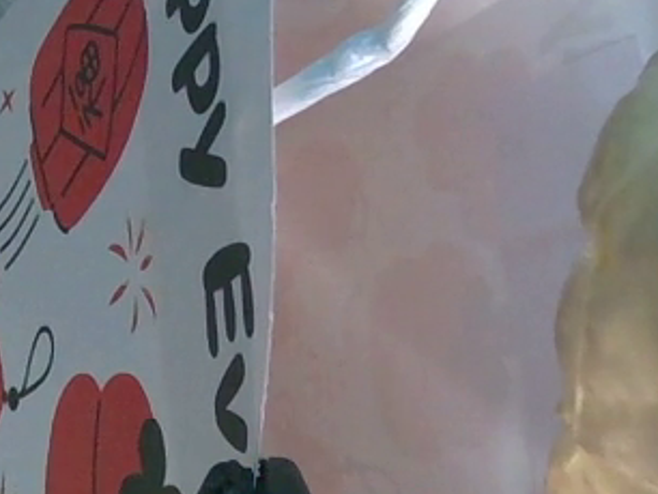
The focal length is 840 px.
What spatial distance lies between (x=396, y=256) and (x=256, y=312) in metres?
0.138

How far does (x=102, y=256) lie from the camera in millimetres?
149

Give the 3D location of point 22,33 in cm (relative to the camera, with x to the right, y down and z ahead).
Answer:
(-7.0, -4.9, 18.3)

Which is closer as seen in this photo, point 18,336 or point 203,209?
point 203,209

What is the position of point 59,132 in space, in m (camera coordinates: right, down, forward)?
(-0.055, -0.023, 0.166)

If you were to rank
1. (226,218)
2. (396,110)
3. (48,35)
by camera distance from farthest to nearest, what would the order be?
1. (396,110)
2. (48,35)
3. (226,218)

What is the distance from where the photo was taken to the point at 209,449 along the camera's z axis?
0.387 ft

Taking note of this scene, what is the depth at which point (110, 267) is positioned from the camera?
146 millimetres

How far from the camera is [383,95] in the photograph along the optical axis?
23.9cm

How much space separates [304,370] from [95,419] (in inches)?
4.51

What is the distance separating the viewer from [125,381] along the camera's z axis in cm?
14.0

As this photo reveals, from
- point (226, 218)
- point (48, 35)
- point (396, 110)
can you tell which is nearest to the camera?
point (226, 218)

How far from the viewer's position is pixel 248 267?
4.49 inches

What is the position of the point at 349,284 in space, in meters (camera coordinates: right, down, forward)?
(0.006, 0.011, 0.254)

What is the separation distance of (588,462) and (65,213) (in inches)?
4.41

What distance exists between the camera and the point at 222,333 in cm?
11.8

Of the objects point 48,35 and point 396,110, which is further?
point 396,110

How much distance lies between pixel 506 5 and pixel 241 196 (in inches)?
4.59

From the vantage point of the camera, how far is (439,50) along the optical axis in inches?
8.80

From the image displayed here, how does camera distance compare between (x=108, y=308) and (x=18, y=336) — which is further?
(x=18, y=336)

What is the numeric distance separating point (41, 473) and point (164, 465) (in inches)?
1.84

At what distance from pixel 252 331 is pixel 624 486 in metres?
0.088

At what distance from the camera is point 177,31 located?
0.433ft
